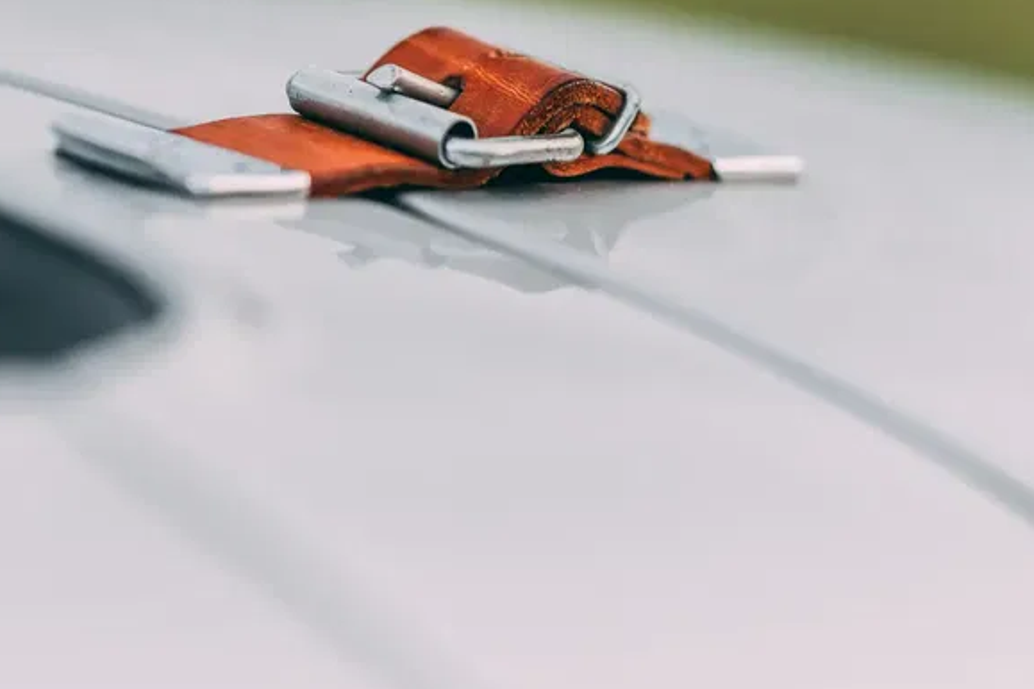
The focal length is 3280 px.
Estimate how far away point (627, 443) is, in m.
0.592
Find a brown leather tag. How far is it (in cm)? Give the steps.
Location: (477, 100)
Edge pixels: (181, 132), (708, 161)
Apparent size = √((708 − 181)² + (161 − 132)²) = 528 px
Physical size ≈ 12.0 cm
Depth = focal length × physical size / apparent size = 3280 × 12.0 / 528 = 74.5 cm
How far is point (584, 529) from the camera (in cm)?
56.4
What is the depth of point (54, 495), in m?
0.552
